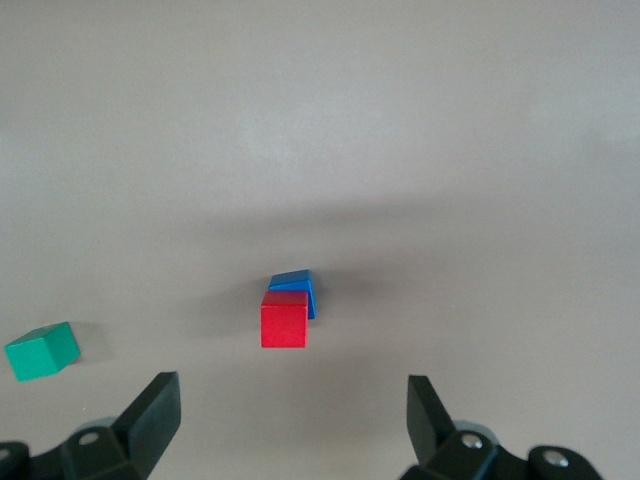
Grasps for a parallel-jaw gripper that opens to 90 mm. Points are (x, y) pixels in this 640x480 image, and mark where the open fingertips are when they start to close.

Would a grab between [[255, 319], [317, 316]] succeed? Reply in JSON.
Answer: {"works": true}

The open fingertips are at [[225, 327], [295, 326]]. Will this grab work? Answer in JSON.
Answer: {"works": false, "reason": "finger_hits_object"}

